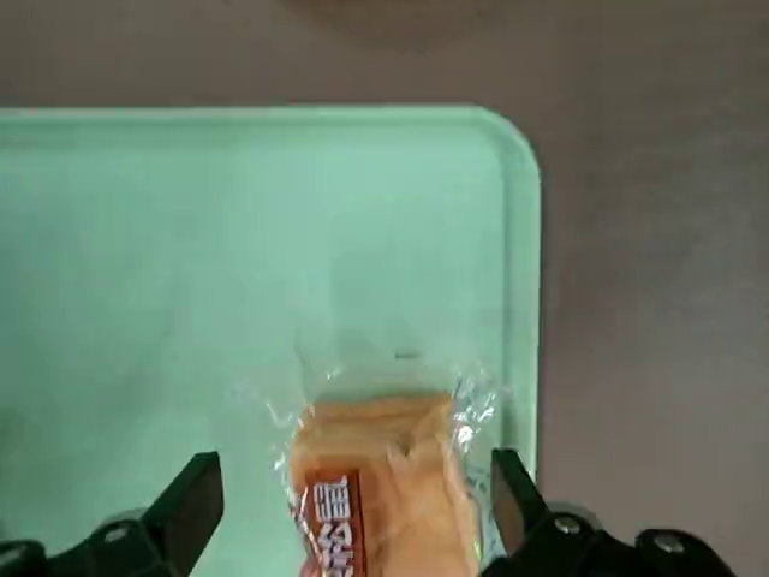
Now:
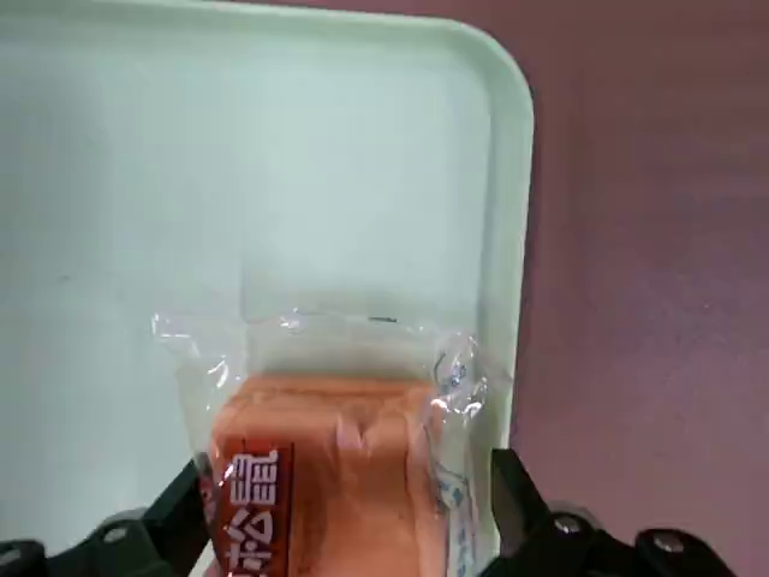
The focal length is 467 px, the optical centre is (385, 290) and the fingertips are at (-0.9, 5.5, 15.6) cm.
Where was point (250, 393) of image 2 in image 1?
[313, 427]
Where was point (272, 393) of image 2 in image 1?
[327, 422]
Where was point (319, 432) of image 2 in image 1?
[374, 458]
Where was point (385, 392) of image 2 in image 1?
[416, 410]
